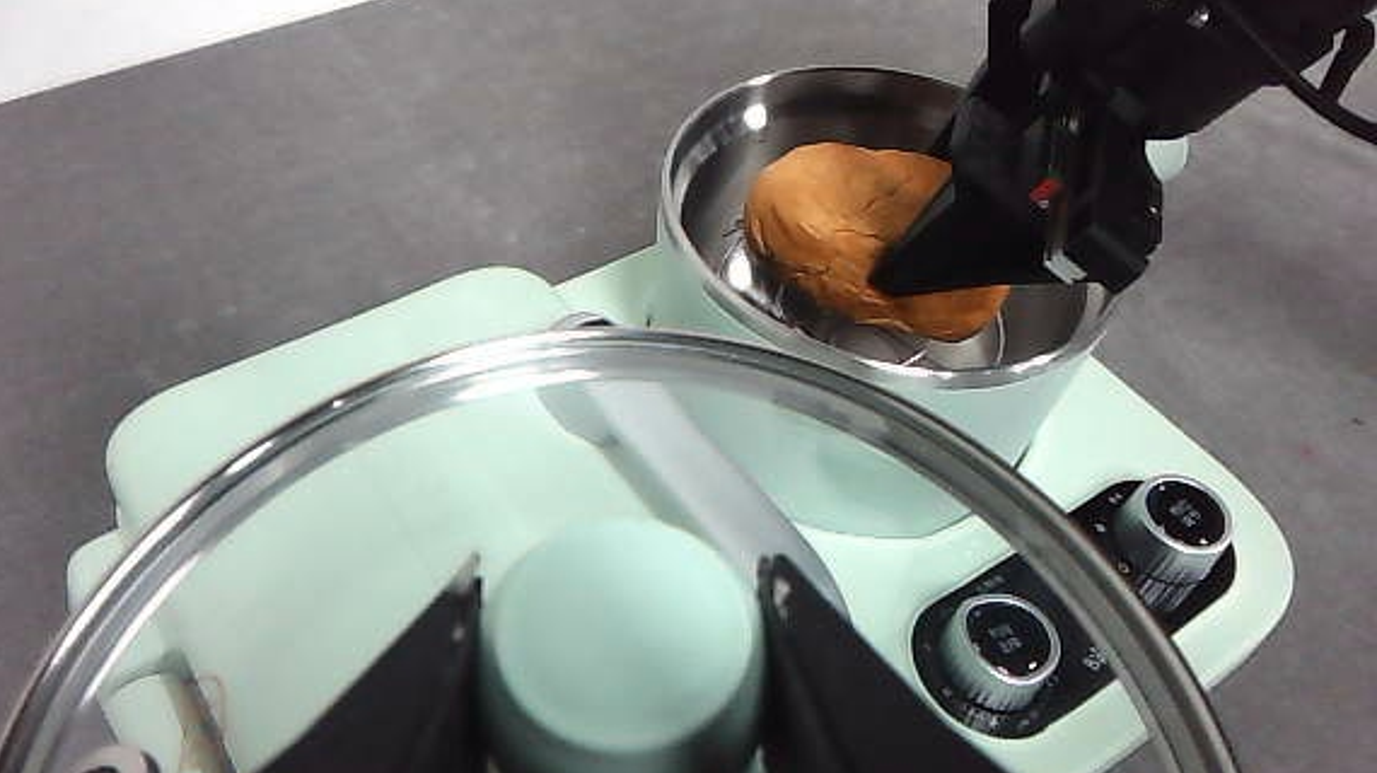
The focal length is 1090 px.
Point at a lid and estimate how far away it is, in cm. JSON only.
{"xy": [542, 493], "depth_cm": 34.1}
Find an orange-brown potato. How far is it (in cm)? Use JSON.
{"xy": [832, 204], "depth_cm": 38.2}
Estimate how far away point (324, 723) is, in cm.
8.8
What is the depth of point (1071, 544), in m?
0.160
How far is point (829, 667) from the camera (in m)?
0.095
